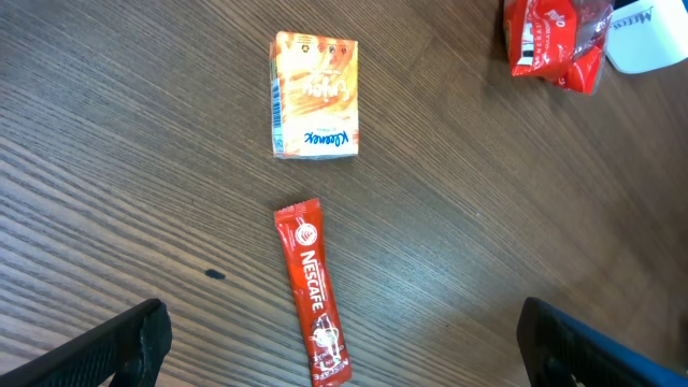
Sweeping upward from the bottom border of the picture, would the red packet at column 297, row 218 be reached before the orange Kleenex pack?
yes

Rotate this image 180 degrees: would the red packet at column 297, row 218 then appear lower than the orange Kleenex pack?
no

